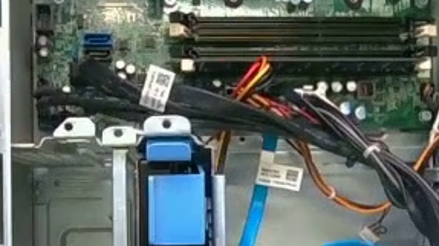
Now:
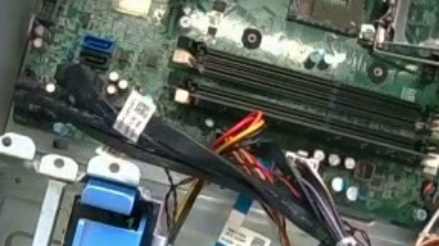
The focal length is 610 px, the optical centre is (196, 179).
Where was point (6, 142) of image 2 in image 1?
[68, 127]
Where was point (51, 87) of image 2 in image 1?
[66, 89]
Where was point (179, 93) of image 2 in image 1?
[184, 63]
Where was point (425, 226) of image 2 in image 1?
[434, 124]
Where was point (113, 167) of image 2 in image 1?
[166, 123]
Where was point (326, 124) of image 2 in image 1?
[321, 56]
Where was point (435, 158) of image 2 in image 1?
[426, 60]
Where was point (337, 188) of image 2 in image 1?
[346, 112]
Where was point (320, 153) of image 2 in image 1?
[323, 84]
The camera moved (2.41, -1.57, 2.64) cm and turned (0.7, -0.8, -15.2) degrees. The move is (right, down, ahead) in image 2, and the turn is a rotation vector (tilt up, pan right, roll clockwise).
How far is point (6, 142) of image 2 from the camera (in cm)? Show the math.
In image 1: (68, 127)
Lens distortion: small
Without the rotation = (68, 127) rotated by (-0.7, 0.8, 15.2) degrees = (94, 104)
Parallax in x = 94 - 6 = 88 px
Pixels from centre = 94 - 196 = -102 px
Depth = (focal length × move right - pixels from centre × move ahead) / parallax = (610 × 2.41 - (-102) × 2.64) / 88 = (1470.1 - (-269.28)) / 88 = 1739.38 / 88 = 19.8 cm
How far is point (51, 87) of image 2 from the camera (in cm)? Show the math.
In image 1: (66, 89)
Lens distortion: small
Without the rotation = (66, 89) rotated by (-0.7, 0.8, 15.2) degrees = (102, 67)
Parallax in x = 102 - 51 = 51 px
Pixels from centre = 102 - 196 = -94 px
Depth = (focal length × move right - pixels from centre × move ahead) / parallax = (610 × 2.41 - (-94) × 2.64) / 51 = (1470.1 - (-248.16)) / 51 = 1718.26 / 51 = 33.7 cm
